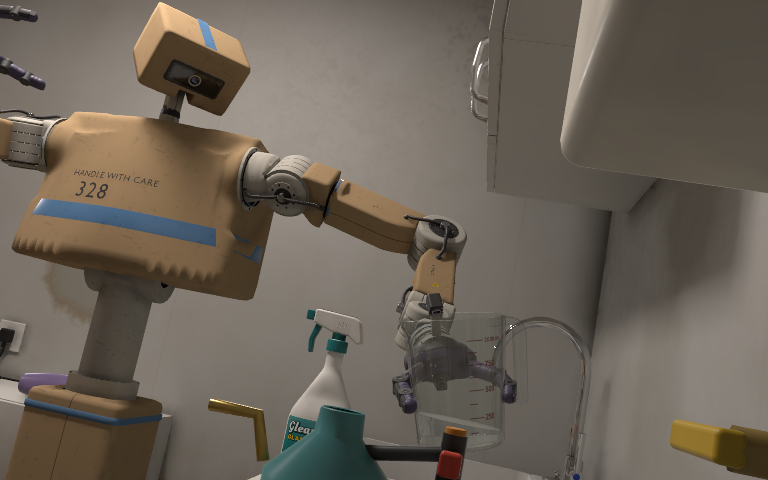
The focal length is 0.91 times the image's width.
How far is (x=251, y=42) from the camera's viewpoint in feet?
7.00

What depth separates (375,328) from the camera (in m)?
1.91

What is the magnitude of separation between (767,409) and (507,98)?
0.62 meters

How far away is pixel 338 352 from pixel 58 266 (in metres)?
1.33

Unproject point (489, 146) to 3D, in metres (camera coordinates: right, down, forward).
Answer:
(0.205, -0.181, 1.357)

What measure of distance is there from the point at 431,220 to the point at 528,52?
0.38 m

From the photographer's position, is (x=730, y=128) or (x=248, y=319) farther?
(x=248, y=319)

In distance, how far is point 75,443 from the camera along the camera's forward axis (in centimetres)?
119.2

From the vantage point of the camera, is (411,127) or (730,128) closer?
(730,128)

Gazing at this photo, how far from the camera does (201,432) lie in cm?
191.8

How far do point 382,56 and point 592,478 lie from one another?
4.188 feet

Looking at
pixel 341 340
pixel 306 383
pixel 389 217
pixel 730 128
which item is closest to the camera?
pixel 730 128

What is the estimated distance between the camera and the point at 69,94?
2.19m

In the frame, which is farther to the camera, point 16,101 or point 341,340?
point 16,101

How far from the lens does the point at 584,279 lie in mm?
1856

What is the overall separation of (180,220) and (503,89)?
1.987 feet

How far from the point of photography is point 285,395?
75.04 inches

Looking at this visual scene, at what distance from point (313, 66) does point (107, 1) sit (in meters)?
0.73

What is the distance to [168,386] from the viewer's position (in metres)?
1.96

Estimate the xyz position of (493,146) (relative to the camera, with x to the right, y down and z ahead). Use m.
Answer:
(0.212, -0.181, 1.352)

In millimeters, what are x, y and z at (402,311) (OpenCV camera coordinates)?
(29, 110, 1078)

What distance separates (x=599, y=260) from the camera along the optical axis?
1.86 meters

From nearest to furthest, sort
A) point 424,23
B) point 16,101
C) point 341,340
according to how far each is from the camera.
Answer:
point 341,340 < point 424,23 < point 16,101
